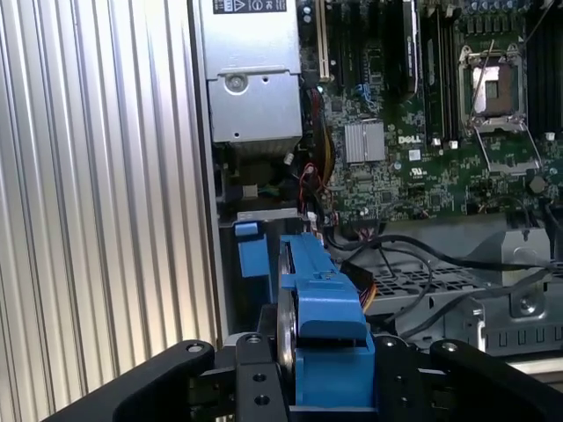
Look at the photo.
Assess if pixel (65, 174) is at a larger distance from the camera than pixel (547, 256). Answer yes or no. yes
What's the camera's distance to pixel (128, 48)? 0.388 m
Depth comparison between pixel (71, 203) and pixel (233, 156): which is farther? pixel (71, 203)
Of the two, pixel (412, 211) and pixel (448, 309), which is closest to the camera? pixel (448, 309)
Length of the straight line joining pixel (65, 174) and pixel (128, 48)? 0.159 m
